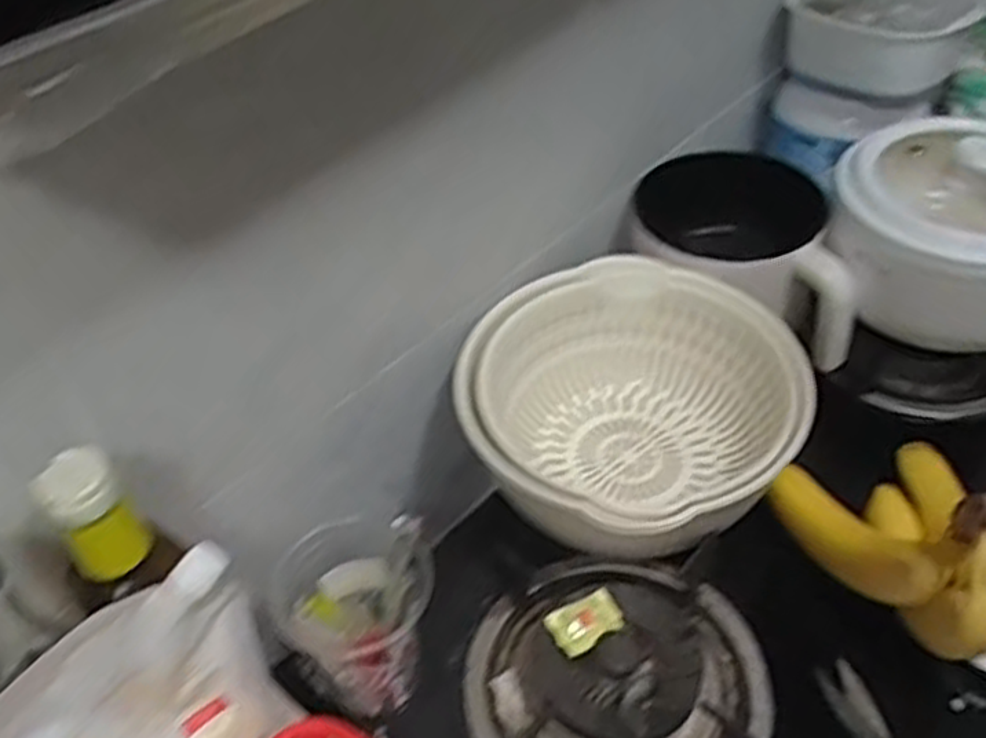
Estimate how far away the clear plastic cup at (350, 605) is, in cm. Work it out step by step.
Opposite edges: (357, 516), (359, 716)
Physical span ≈ 12.9 cm
Apparent span = √((359 - 357)² + (716 - 516)²) = 200 px
Focal length ≈ 960 px
Depth = focal length × physical span / apparent span = 960 × 12.9 / 200 = 61.9 cm
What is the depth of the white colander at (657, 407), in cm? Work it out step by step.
Opposite edges: (452, 402), (816, 402)
Physical span ≈ 27.5 cm
Apparent span = 816 - 452 = 364 px
Depth = focal length × physical span / apparent span = 960 × 27.5 / 364 = 72.5 cm
